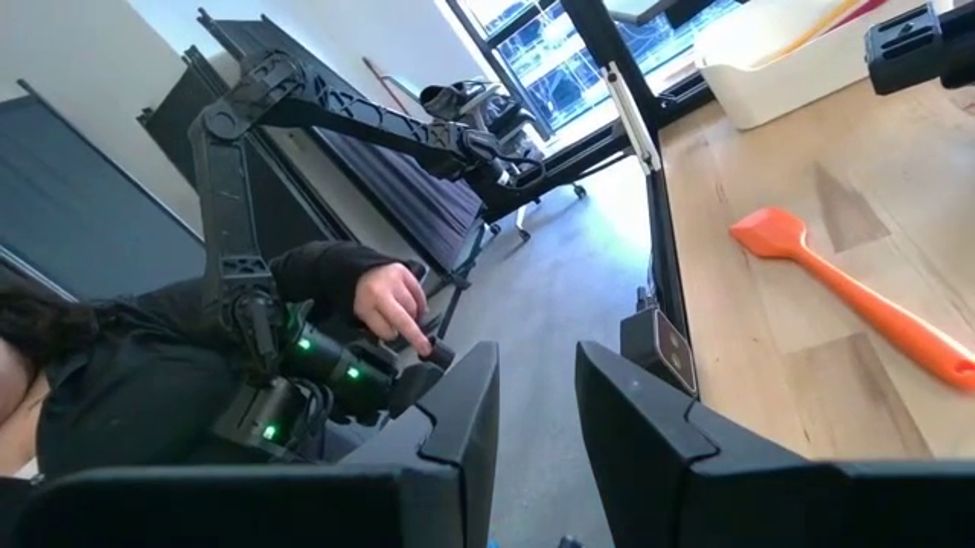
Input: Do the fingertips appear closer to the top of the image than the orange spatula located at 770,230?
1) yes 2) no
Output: 2
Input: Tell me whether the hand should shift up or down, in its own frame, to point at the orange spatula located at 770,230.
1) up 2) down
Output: 2
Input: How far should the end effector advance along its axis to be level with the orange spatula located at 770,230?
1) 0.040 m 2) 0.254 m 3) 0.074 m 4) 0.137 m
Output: 2
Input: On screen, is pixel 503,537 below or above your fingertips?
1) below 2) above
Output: 1
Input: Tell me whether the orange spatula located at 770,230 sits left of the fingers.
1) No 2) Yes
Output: 1
